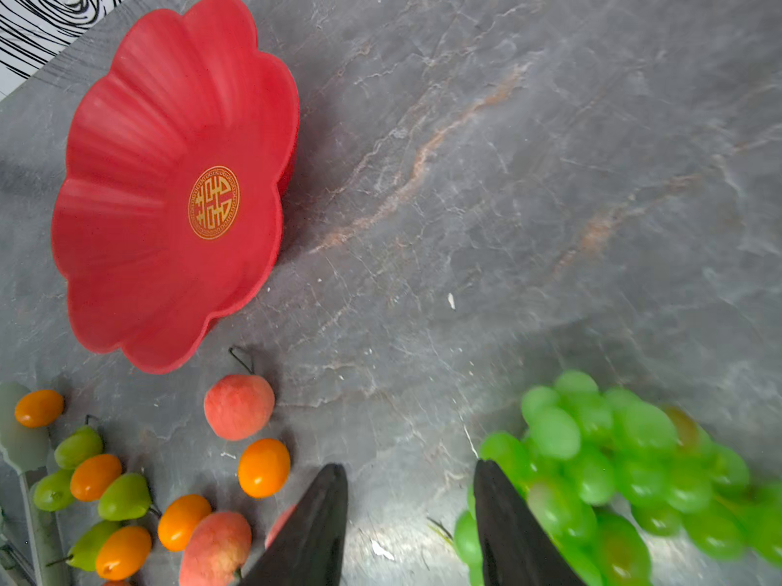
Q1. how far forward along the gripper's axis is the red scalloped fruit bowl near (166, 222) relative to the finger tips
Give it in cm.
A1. 23.1 cm

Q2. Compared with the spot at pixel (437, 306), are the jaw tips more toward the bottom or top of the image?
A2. bottom

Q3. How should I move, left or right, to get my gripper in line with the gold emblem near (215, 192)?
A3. left

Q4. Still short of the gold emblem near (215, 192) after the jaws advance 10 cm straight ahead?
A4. yes

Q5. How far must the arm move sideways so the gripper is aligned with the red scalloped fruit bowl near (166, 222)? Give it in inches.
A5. left: 8.9 in

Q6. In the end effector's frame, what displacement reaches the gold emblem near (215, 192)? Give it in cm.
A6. left: 16.8 cm; up: 3.4 cm; forward: 22.3 cm

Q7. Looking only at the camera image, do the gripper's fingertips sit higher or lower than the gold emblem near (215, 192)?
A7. lower

